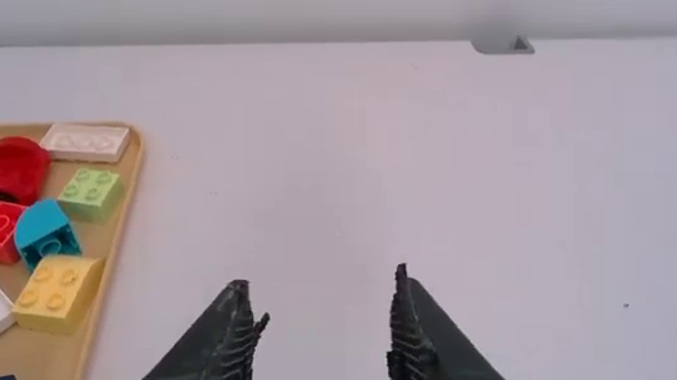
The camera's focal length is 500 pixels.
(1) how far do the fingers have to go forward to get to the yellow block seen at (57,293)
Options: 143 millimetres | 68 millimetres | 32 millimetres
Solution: 143 millimetres
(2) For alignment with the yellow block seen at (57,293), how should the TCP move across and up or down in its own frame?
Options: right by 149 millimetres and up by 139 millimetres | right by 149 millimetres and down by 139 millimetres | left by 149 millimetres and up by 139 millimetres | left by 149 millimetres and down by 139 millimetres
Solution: left by 149 millimetres and down by 139 millimetres
